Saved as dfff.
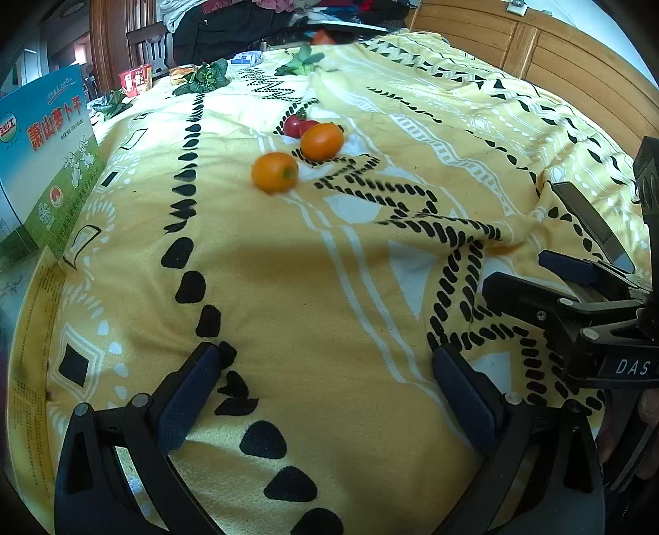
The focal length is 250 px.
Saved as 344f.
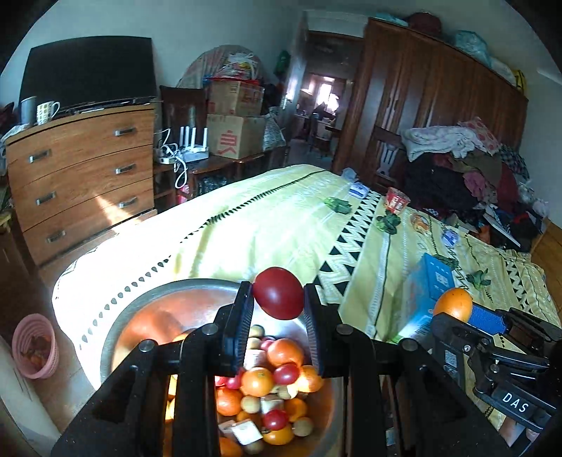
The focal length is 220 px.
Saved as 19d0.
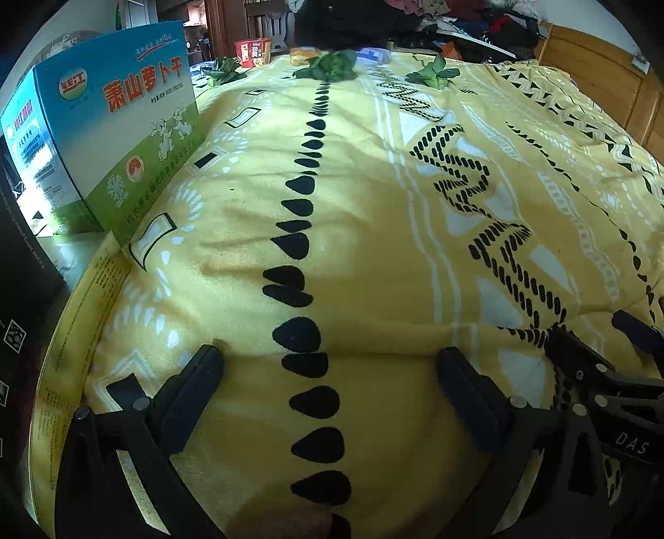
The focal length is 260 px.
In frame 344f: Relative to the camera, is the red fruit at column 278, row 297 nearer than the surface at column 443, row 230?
yes
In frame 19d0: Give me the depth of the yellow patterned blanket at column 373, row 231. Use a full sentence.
The camera's distance to the yellow patterned blanket at column 373, row 231 comes out to 13.7cm.
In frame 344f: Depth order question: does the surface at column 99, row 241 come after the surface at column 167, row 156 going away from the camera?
no
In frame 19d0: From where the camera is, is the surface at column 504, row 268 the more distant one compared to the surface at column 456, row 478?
yes
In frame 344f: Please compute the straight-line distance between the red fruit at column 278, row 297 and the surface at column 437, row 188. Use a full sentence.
From the red fruit at column 278, row 297 to the surface at column 437, row 188 it is 166.1cm.
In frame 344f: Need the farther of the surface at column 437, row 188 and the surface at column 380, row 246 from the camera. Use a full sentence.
Between the surface at column 437, row 188 and the surface at column 380, row 246, the one lying at greater depth is the surface at column 437, row 188.
